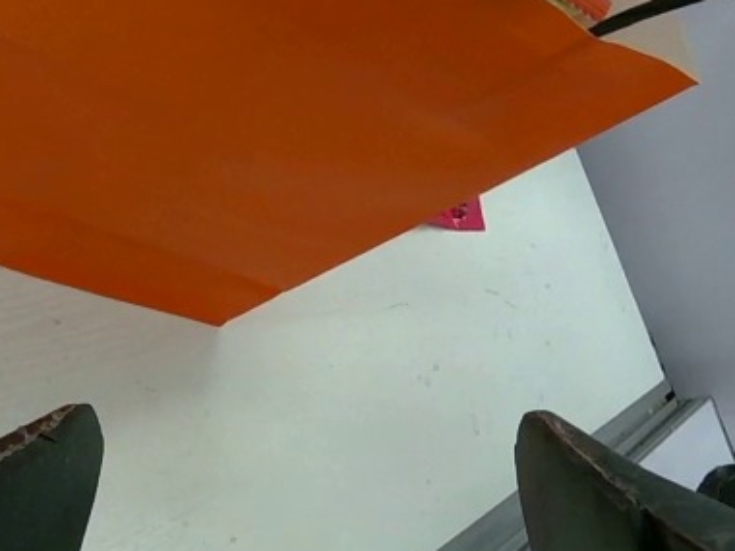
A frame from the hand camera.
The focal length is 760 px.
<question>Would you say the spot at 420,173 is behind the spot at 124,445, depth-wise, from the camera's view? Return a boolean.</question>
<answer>False</answer>
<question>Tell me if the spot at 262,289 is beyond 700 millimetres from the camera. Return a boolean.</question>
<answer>False</answer>
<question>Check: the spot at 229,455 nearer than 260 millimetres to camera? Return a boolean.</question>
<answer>False</answer>
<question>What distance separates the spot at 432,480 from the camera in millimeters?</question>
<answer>489 millimetres.</answer>
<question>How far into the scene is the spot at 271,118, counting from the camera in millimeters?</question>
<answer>234 millimetres.</answer>
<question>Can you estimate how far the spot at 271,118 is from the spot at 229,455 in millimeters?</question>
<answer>215 millimetres.</answer>
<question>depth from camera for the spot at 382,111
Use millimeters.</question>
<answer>231 millimetres.</answer>
